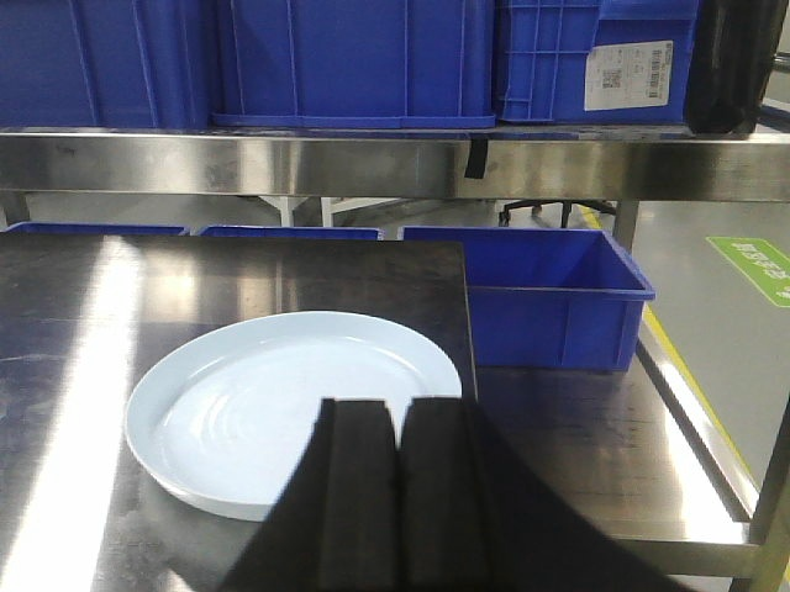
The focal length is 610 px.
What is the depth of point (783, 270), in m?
2.217
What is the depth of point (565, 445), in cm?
96.2
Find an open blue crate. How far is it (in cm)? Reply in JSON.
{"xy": [556, 296], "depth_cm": 109.7}
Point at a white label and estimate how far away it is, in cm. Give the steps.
Position in the image: (627, 74)
Edge pixels: (586, 79), (671, 73)
Span in pixels = √((671 - 586)² + (79 - 73)²) = 85 px
Physical span ≈ 10.0 cm
Distance from the camera = focal length · physical span / span in pixels = 610 · 10.0 / 85 = 71.8 cm
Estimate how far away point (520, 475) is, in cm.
9.2
